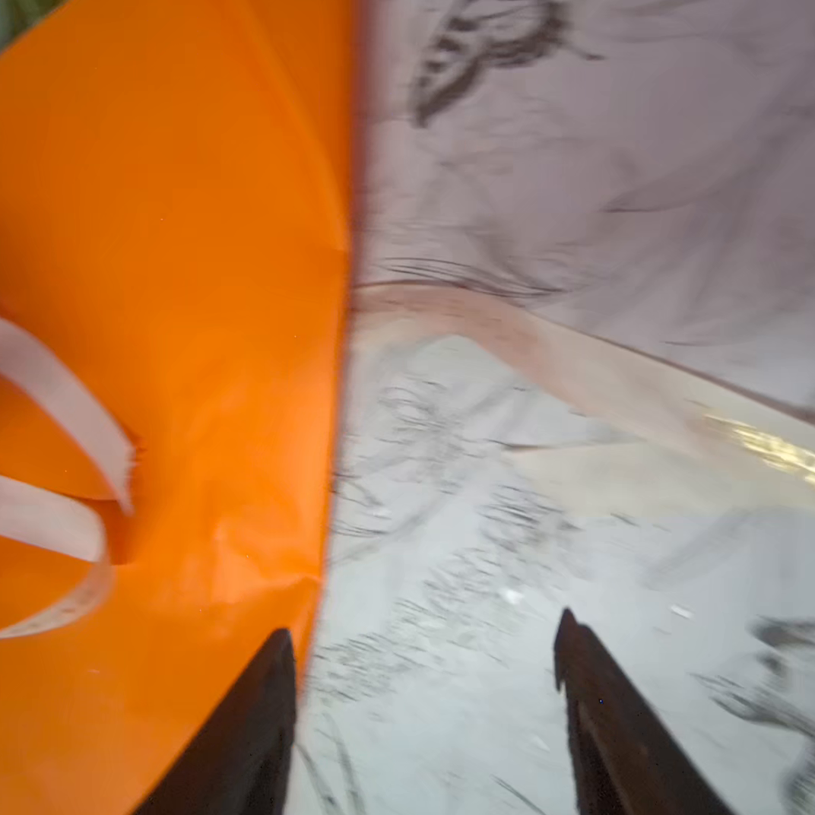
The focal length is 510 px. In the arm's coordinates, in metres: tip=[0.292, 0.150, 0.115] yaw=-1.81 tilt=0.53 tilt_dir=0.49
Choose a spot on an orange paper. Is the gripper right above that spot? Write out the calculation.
Orange paper: at (108, 191)
Going straight down, the gripper lands at: (524, 486)
Gap right in the picture ≈ -0.158 m
Gap up in the picture ≈ 0.106 m
Picture right, in the arm's axes = (cos(yaw), sin(yaw)) = (cos(-1.81), sin(-1.81)) = (-0.237, -0.972)
Picture up, in the arm's axes = (-sin(yaw), cos(yaw)) = (0.972, -0.237)
Move = gap right · picture right + gap up · picture up = -0.158 · (-0.237, -0.972) + 0.106 · (0.972, -0.237) = (0.140, 0.128) m
Target = tip + move = (0.292, 0.150) + (0.140, 0.128) = (0.432, 0.278) m
Distance to move = √(0.140² + 0.128²) = 0.190 m
Lined up (within 0.02 m)? 0.190 ≥ 0.02, so no
